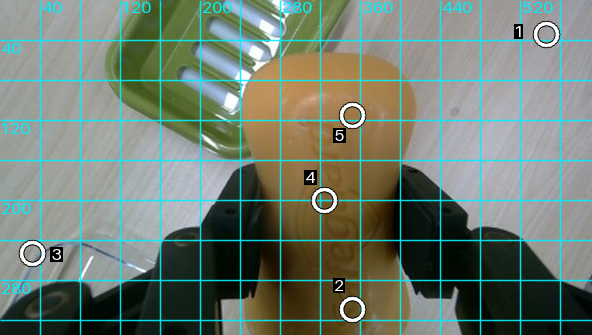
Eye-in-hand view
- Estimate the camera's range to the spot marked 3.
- ~18.6 centimetres.
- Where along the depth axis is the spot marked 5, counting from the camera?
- ~7.5 centimetres.
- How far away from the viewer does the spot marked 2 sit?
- ~8.0 centimetres.
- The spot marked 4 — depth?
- ~7.8 centimetres.
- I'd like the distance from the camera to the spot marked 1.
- ~21.1 centimetres.
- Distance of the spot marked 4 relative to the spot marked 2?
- ~3.0 centimetres.
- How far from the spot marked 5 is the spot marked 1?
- ~22.7 centimetres.
